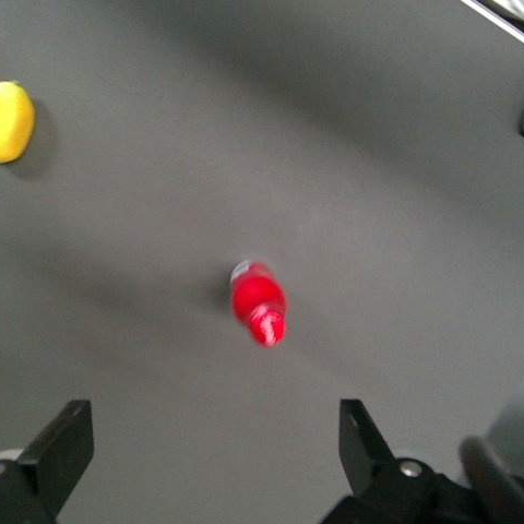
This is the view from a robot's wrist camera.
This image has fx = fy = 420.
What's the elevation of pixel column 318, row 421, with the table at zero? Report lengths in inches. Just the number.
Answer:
0.0
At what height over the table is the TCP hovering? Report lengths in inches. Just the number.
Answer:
13.0
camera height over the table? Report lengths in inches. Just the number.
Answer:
18.8
